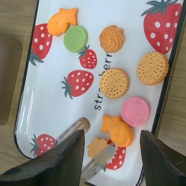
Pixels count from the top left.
the white tray located at <129, 14> distance along gripper axis	23.6 cm
the shallow rectangular box located at <1, 80> camera distance	37.8 cm
L/R offset to the shallow rectangular box located at <1, 80>	20.7 cm left
